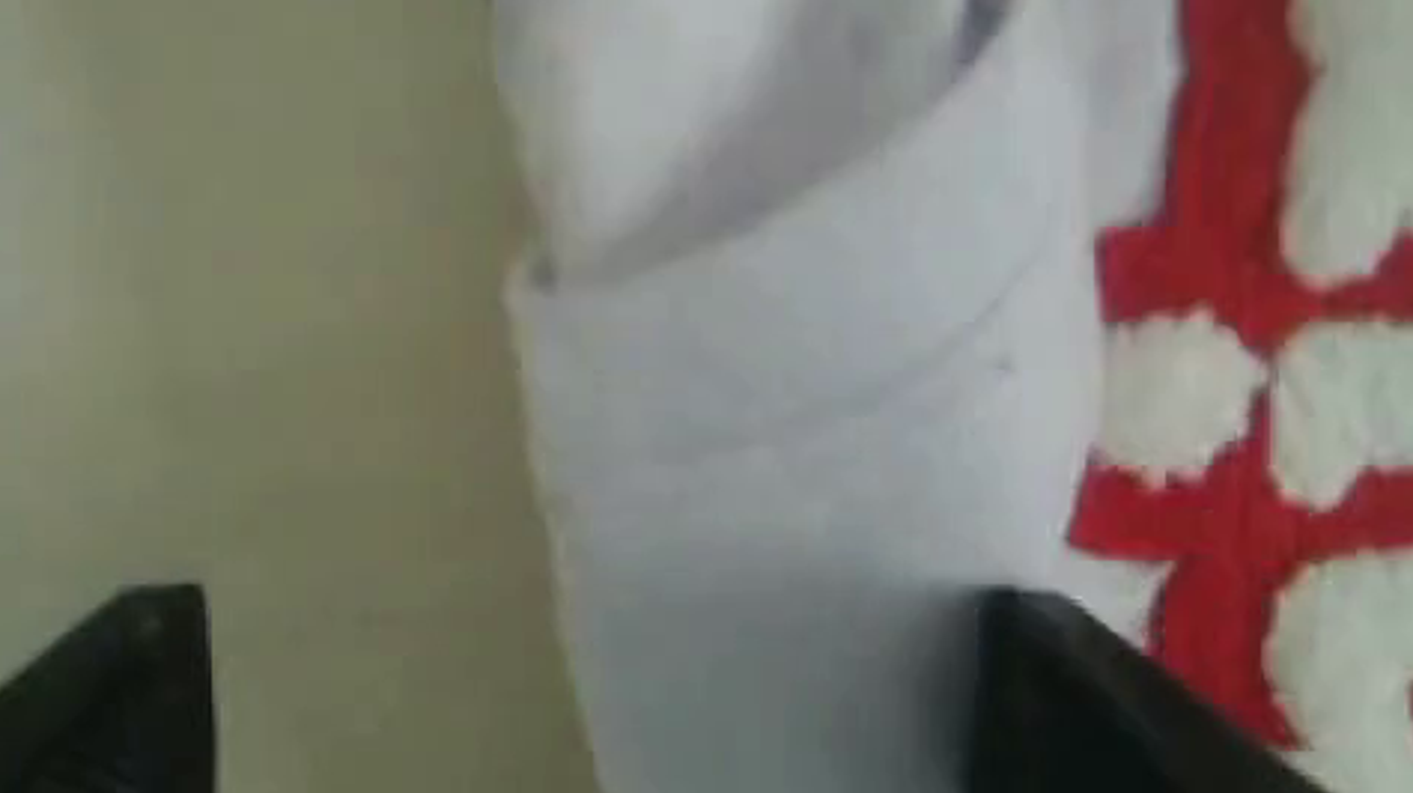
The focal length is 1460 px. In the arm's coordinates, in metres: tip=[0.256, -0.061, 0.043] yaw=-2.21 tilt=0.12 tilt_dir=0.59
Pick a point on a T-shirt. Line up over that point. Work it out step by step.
T-shirt: pixel (806, 430)
Going straight down, the gripper lands at: (610, 678)
Gap right in the picture ≈ 0.015 m
Gap up in the picture ≈ 0.021 m
Picture right, in the arm's axes = (cos(yaw), sin(yaw)) = (cos(-2.21), sin(-2.21)) = (-0.597, -0.803)
Picture up, in the arm's axes = (-sin(yaw), cos(yaw)) = (0.803, -0.597)
Move = gap right × picture right + gap up × picture up = 0.015 × (-0.597, -0.803) + 0.021 × (0.803, -0.597) = (0.008, -0.025) m
Goal = tip + move = (0.256, -0.061) + (0.008, -0.025) = (0.264, -0.086) m
Distance to move = √(0.008² + (-0.025)²) = 0.026 m
Lined up already (within 0.02 m)? 0.026 ≥ 0.02, so no
